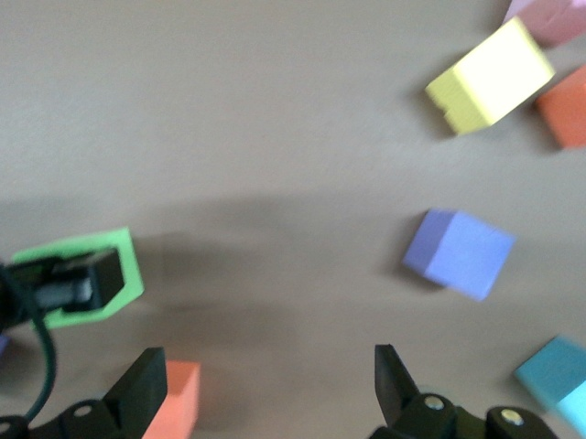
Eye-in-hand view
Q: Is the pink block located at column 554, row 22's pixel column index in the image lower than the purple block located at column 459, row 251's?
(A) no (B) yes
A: (A)
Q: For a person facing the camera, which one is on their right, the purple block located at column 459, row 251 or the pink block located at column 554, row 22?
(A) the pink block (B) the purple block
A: (B)
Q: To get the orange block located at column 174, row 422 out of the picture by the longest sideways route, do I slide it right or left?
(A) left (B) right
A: (B)
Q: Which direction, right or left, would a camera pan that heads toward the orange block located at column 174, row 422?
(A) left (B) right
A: (A)
